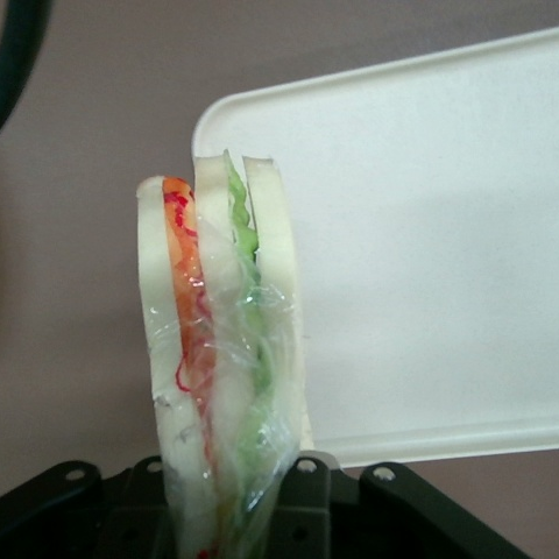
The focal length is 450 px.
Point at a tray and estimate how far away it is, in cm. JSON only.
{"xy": [462, 257], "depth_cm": 30.1}
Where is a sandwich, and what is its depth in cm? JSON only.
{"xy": [217, 349], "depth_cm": 13.6}
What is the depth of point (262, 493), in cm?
11.6
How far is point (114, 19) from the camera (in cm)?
29.7
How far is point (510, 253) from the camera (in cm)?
29.7
